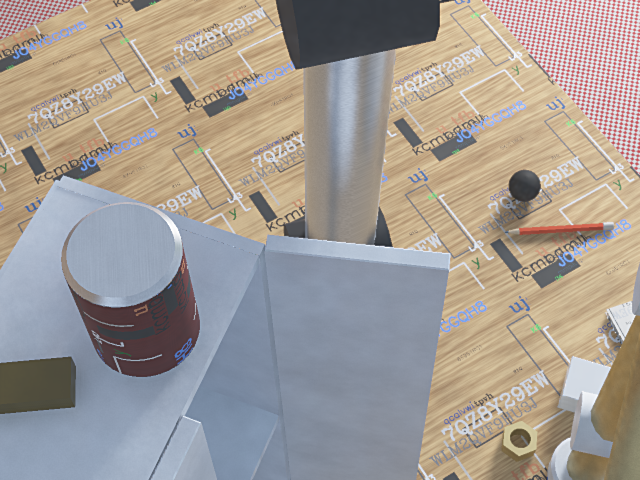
Depth ordering question: the can near (132, 288) in front of the pencil near (562, 228) relative to the camera? Yes or no?

yes

Depth ordering question: point (434, 301) in front of the ball near (524, 185) relative to the camera? Yes or no?

yes

Depth ordering question: the nut near (521, 431) in front of point (327, 42) relative to the camera? Yes or no?

no

Depth ordering question: point (576, 226) in front of point (200, 366) relative to the camera? Yes or no?

no

Depth ordering question: point (71, 31) in front of point (120, 457) relative to the camera? Yes or no?

no

Camera-to-point (446, 343) range in feet? Tell me briefly.

Roughly 4.8ft from the viewpoint.

What's the spatial distance between the can near (132, 288) and point (120, 457) in feet? Tell me briefly.

roughly 0.4ft

